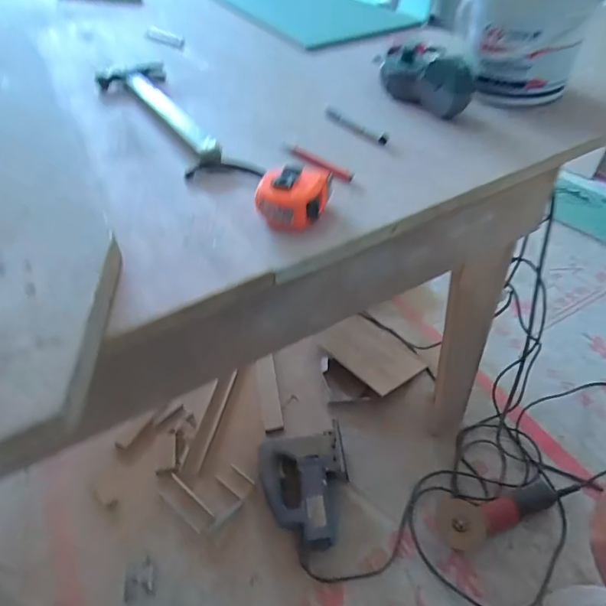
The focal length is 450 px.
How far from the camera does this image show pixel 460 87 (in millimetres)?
546

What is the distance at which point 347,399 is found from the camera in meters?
1.165

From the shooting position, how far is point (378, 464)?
3.362 feet

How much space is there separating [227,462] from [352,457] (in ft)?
0.962

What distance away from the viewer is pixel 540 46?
1.805 feet

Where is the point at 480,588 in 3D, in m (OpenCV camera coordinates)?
(0.343, 0.554, 0.871)

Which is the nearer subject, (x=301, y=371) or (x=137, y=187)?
(x=137, y=187)

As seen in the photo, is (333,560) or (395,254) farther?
(333,560)

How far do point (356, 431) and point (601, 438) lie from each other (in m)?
0.591

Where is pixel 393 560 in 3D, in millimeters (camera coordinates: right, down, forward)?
(185, 524, 915)

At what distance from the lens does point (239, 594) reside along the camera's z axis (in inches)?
35.10

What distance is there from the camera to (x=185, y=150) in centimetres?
56.1

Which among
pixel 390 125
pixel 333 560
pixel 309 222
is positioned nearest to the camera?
pixel 309 222

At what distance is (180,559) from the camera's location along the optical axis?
0.944 m

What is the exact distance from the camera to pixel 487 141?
560 mm

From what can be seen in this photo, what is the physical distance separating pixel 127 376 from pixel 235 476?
2.221ft

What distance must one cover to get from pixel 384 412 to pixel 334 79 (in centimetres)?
79.2

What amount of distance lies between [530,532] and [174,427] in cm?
83.8

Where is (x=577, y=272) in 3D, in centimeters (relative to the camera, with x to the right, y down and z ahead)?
(90.2, -9.9, 147.8)

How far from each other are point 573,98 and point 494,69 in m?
0.124

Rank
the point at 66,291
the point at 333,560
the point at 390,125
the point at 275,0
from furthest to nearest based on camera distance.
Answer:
the point at 275,0 → the point at 333,560 → the point at 390,125 → the point at 66,291

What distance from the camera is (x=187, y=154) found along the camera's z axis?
554 millimetres

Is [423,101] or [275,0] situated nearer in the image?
[423,101]
